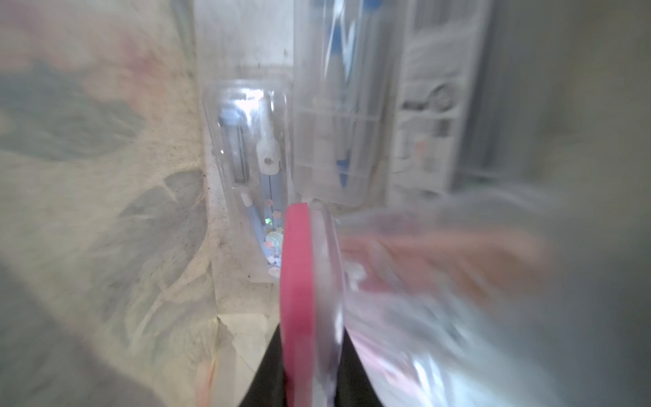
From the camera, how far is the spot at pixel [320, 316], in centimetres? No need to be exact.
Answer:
6
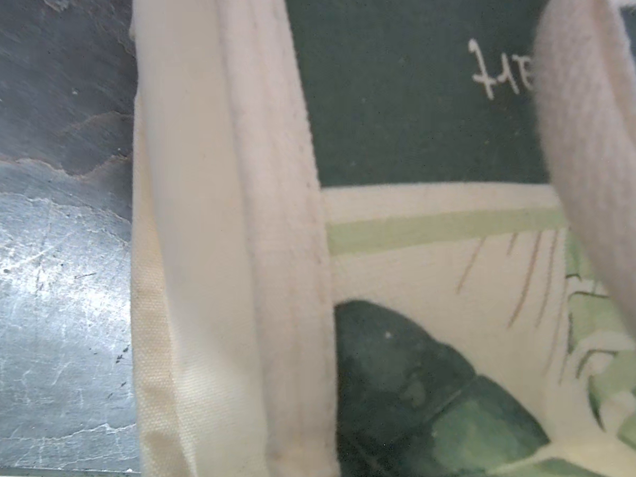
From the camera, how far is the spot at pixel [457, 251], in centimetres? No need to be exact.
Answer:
7
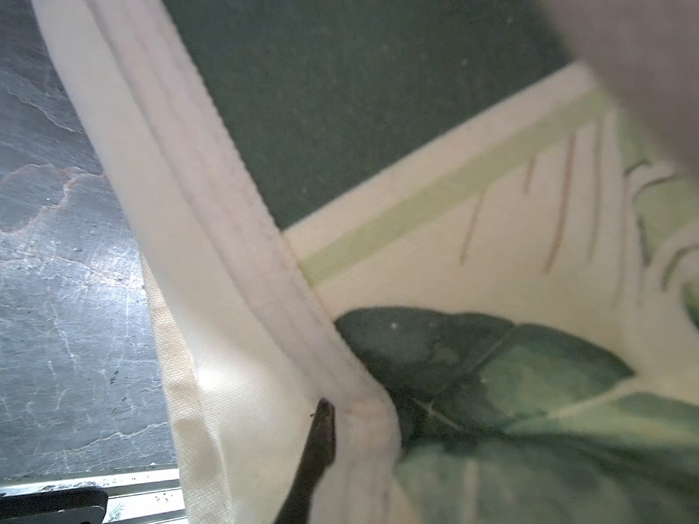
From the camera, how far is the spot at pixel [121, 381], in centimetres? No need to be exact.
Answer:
18
